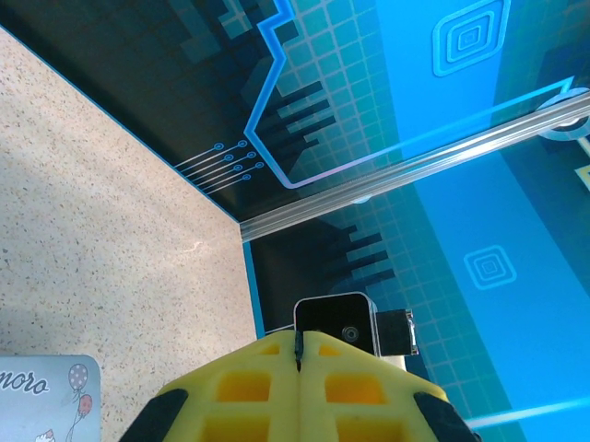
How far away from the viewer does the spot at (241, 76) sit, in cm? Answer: 53.5
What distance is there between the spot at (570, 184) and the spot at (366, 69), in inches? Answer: 18.6
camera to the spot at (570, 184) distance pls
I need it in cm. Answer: 69.3
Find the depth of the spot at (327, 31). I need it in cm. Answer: 50.2
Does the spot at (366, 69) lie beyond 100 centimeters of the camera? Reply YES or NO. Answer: NO.
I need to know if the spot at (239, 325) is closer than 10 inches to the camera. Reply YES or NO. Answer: NO.
